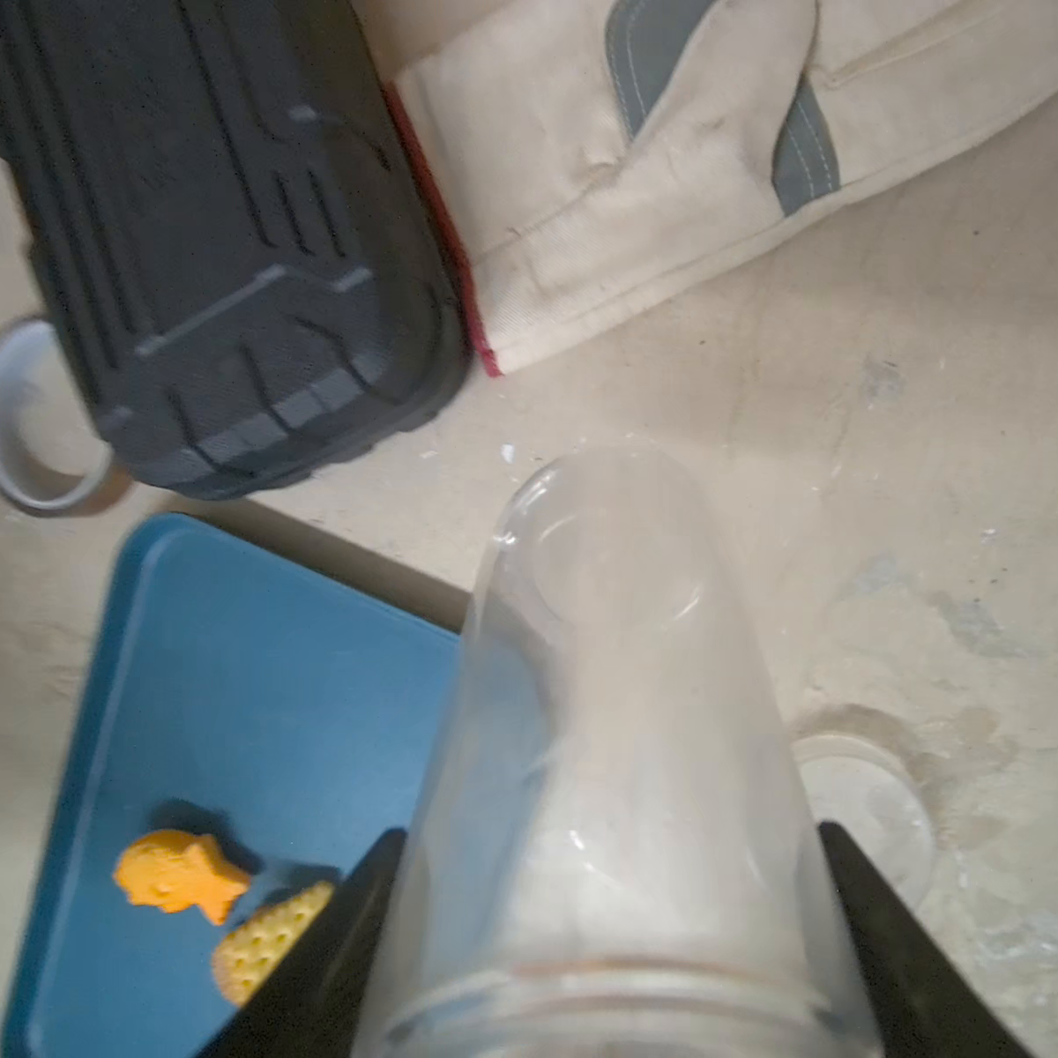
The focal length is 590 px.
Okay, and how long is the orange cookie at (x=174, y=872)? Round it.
2 in
